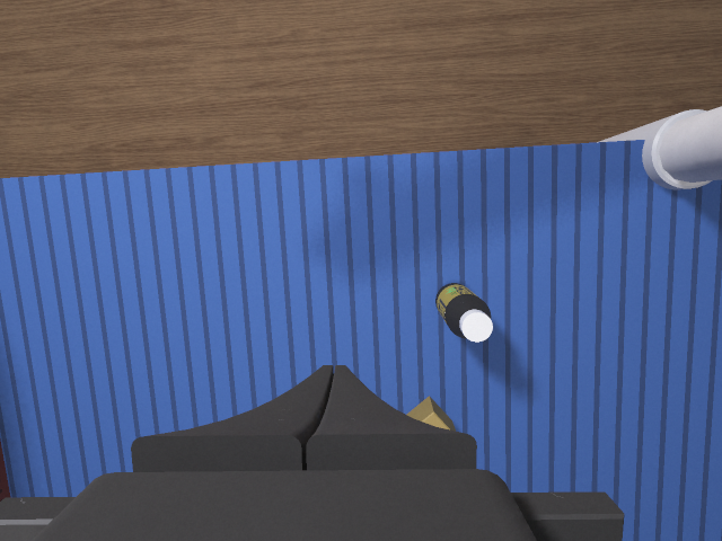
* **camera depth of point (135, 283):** 53.6 cm
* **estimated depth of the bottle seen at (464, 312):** 40.7 cm
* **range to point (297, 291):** 52.6 cm
